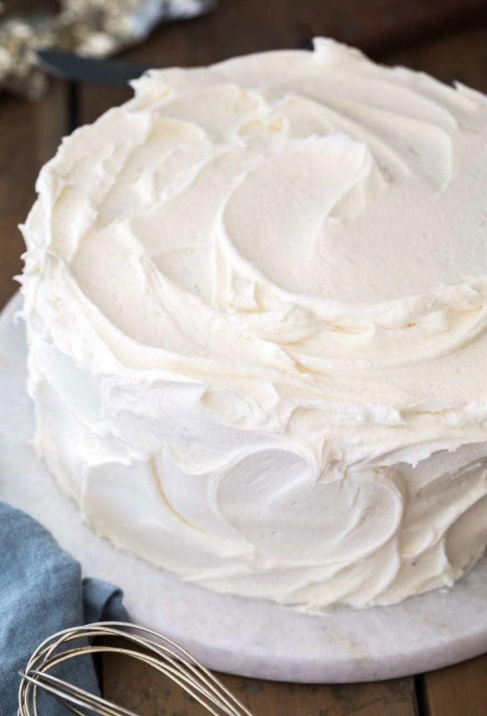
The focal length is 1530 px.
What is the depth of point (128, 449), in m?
0.677
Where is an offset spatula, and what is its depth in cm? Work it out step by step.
Position in the image: (88, 68)
Endpoints: (37, 61), (153, 65)
Apparent size = √((153 − 37)² + (65 − 61)²) = 116 px
Real size ≈ 6.5 cm
Distance from the camera = focal length × real size ÷ apparent size = 1530 × 6.5 ÷ 116 = 85.7 cm
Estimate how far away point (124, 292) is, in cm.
68.2
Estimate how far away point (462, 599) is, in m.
0.704
